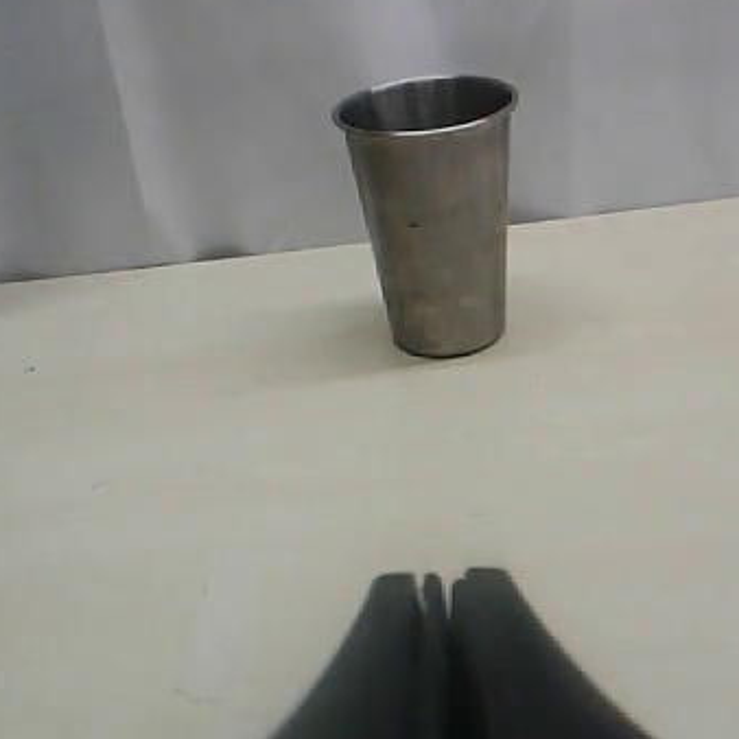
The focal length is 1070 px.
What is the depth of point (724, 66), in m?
0.64
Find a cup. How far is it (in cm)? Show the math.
Position in the image: (431, 208)
Opposite edges: (424, 77), (424, 357)
Size in pixels = 357 − 77 = 280 px
Real size ≈ 13.7 cm
Depth = focal length × real size ÷ size in pixels = 1070 × 13.7 ÷ 280 = 52.4 cm
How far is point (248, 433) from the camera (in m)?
0.49
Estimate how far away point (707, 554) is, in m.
0.40
